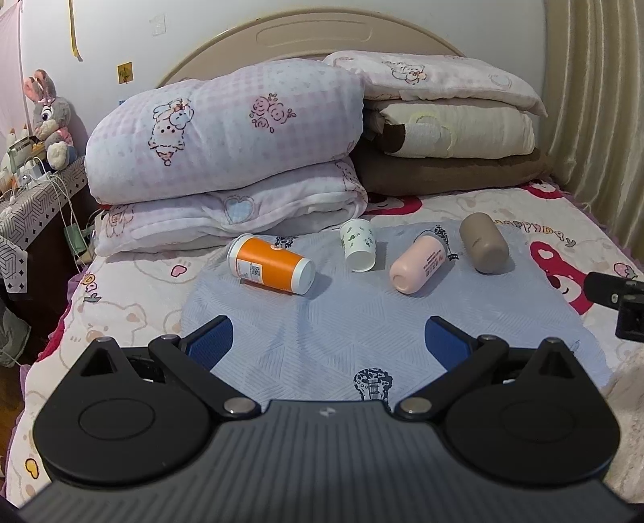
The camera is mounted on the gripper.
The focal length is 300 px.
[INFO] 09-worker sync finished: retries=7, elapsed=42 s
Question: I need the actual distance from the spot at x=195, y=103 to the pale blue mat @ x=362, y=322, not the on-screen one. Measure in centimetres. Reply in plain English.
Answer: Around 50.8cm, point to point.

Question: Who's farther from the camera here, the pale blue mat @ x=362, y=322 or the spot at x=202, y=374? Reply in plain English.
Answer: I think the pale blue mat @ x=362, y=322.

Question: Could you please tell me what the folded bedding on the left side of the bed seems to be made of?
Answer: It seems to be made of soft, padded fabric.

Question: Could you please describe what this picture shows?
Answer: A two-jawed gripper faces a bed where several cups and bottle-like containers lie on a pale mat, with folded bedding and pillows stacked behind them.

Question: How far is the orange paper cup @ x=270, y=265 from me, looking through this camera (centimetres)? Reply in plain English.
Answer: That's 47.2cm.

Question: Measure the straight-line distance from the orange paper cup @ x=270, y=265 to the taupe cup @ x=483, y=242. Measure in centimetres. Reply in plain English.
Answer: Around 36.1cm.

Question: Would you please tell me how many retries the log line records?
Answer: 7 retries

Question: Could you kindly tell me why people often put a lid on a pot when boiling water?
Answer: A lid keeps heat in, so the water boils faster.

